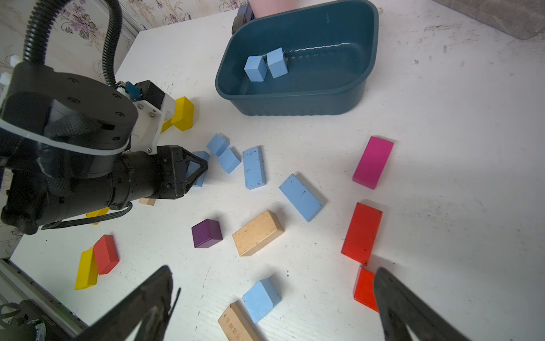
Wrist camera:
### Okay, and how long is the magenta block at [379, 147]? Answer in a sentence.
At full length, the magenta block at [379, 147] measures close to 6.3 centimetres.

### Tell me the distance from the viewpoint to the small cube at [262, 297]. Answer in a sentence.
From where the picture was taken, the small cube at [262, 297] is about 22.2 centimetres away.

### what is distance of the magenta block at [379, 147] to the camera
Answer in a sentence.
The range from the camera to the magenta block at [379, 147] is 24.8 centimetres.

